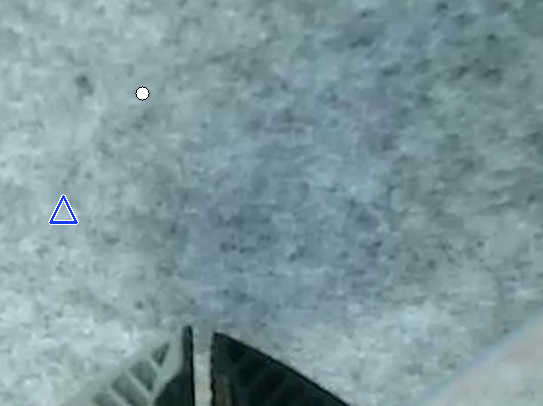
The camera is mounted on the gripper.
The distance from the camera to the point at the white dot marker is 10 centimeters.
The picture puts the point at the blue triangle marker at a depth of 11 centimeters.
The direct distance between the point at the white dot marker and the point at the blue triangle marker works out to 2 centimeters.
